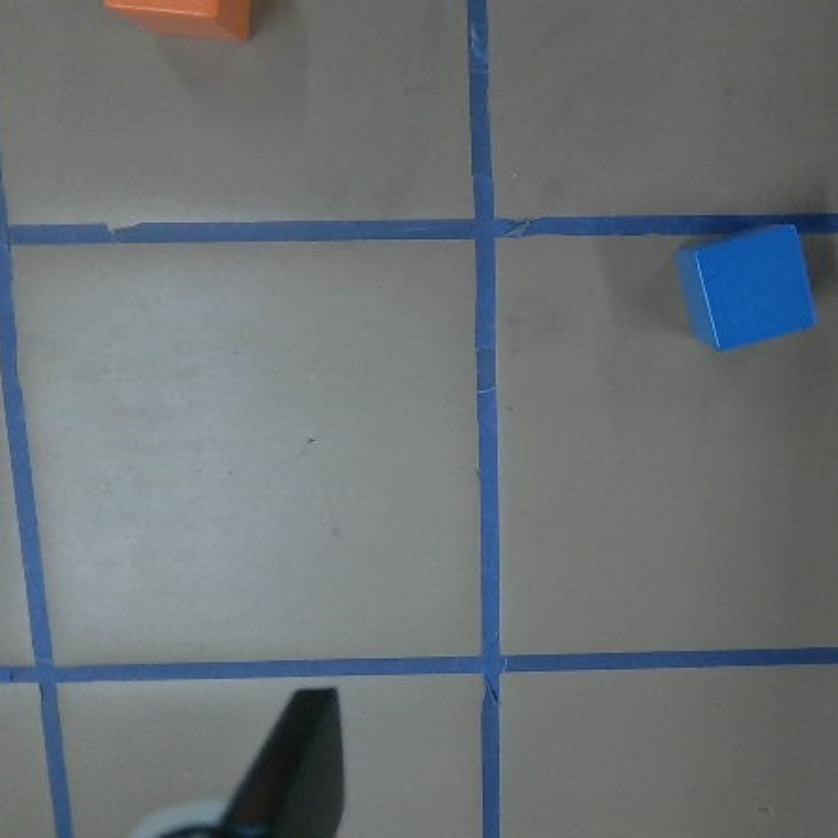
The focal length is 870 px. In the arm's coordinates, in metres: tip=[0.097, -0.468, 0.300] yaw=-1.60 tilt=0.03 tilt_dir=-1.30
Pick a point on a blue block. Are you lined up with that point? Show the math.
Blue block: pixel (745, 281)
Where the gripper would land: (543, 438)
Error right in the image ~ 0.094 m
Error up in the image ~ 0.081 m
Image right, in the arm's axes = (cos(yaw), sin(yaw)) = (cos(-1.60), sin(-1.60)) = (-0.029, -1.000)
Image up, in the arm's axes = (-sin(yaw), cos(yaw)) = (1.000, -0.029)
Move = error right * image right + error up * image up = 0.094 * (-0.029, -1.000) + 0.081 * (1.000, -0.029) = (0.078, -0.096) m
New position = tip + move = (0.097, -0.468) + (0.078, -0.096) = (0.175, -0.564) m
Distance to move = sqrt(0.078**2 + (-0.096)**2) = 0.124 m
Lined up (within 0.02 m)? 0.124 >= 0.02, so no
